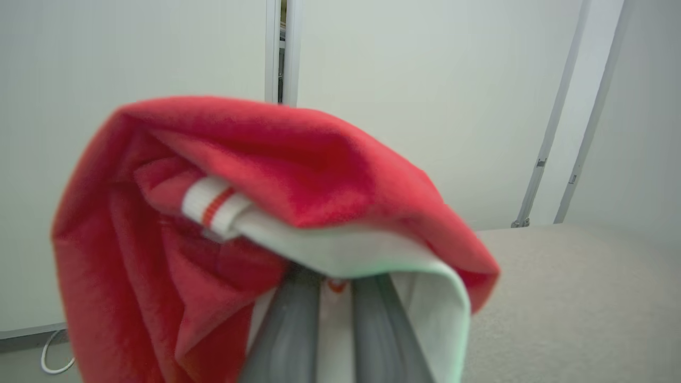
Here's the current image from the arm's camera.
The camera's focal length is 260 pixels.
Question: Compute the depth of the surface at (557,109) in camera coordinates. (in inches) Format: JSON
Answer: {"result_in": 41.9}

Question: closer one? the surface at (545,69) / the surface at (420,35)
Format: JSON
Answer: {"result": "surface at (420,35)"}

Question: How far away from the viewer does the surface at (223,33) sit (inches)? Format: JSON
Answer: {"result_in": 21.0}

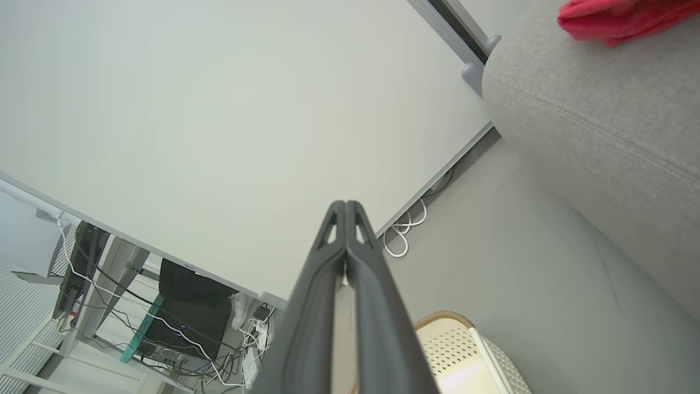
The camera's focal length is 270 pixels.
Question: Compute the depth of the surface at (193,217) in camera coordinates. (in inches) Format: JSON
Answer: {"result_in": 30.8}

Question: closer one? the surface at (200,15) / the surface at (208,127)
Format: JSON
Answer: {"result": "surface at (200,15)"}

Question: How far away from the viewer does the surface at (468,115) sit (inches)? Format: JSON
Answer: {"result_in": 27.3}

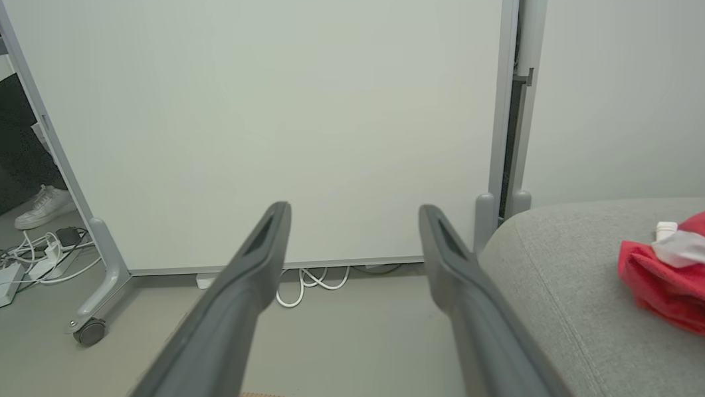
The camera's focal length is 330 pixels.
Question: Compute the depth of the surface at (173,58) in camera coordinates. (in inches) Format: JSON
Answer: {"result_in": 24.9}

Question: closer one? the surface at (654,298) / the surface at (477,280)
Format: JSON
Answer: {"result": "surface at (477,280)"}

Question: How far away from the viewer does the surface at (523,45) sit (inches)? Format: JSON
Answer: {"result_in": 23.1}

